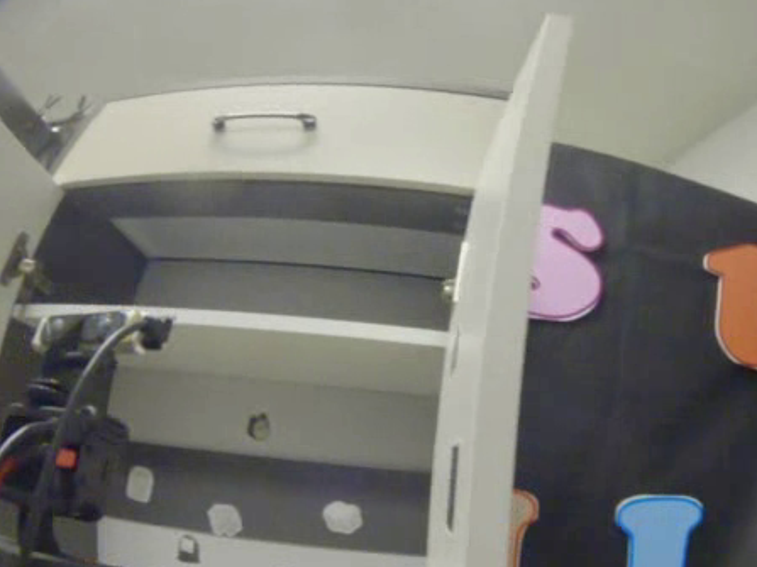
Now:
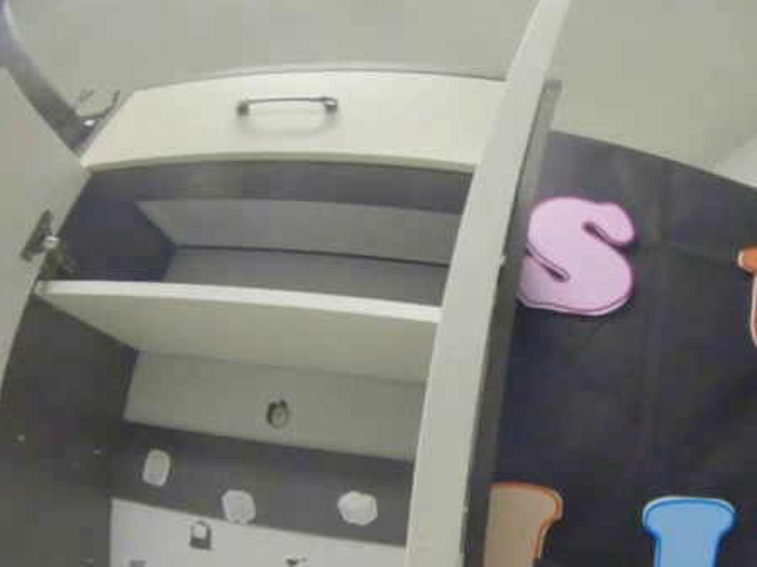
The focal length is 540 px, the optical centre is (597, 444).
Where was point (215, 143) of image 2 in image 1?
[191, 161]
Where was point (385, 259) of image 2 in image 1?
[357, 270]
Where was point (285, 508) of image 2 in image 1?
[271, 520]
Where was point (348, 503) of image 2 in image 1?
[332, 513]
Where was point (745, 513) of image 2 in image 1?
[713, 509]
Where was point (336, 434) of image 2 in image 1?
[318, 445]
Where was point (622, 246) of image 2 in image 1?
[591, 251]
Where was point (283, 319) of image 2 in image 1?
[269, 339]
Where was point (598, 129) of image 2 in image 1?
[559, 126]
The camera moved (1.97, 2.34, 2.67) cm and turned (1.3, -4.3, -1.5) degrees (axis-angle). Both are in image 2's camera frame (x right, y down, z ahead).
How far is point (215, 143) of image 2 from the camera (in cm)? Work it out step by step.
In image 1: (191, 161)
Lens distortion: too large to triangulate
Depth by eye ≈ 34.6 cm
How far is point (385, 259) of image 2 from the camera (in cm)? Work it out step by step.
In image 1: (357, 270)
Lens distortion: too large to triangulate
Depth by eye ≈ 63.4 cm
